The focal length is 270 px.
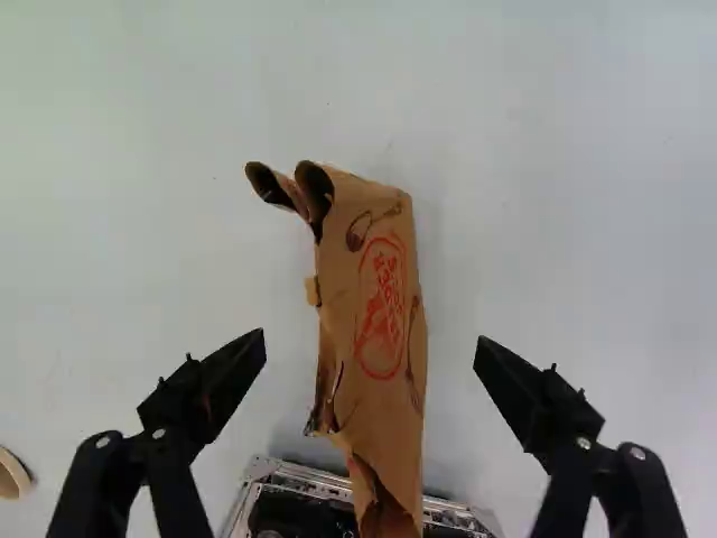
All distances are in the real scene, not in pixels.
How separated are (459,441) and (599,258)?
473 millimetres

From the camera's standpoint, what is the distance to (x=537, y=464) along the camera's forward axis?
2.016ft

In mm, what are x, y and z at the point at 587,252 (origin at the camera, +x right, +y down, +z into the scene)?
(411, -52, 491)

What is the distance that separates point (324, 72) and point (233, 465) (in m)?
0.823

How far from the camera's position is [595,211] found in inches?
18.61

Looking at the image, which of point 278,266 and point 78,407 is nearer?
point 278,266

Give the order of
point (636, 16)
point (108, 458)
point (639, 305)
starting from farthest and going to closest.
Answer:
point (639, 305) > point (636, 16) > point (108, 458)

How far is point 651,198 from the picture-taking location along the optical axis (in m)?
0.467

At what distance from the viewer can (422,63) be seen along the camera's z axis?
418 mm

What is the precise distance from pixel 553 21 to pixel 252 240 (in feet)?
2.001

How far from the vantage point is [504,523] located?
663 mm

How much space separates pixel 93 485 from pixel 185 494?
32 mm

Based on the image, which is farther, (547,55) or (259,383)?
(259,383)

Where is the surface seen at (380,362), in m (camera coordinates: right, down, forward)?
(0.016, 0.099, 0.321)

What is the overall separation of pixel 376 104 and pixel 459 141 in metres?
0.150

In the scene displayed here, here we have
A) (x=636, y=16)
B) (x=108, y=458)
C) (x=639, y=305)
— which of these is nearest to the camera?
(x=108, y=458)

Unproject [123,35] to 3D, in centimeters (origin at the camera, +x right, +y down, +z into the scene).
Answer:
(-39.2, -39.5, 40.8)

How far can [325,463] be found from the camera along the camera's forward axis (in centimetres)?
60.7

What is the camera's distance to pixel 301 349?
0.536 m

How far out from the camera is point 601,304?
1.689ft

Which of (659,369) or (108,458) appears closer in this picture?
(108,458)

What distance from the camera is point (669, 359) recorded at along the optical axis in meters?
0.546

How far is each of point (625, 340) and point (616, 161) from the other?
0.352 meters
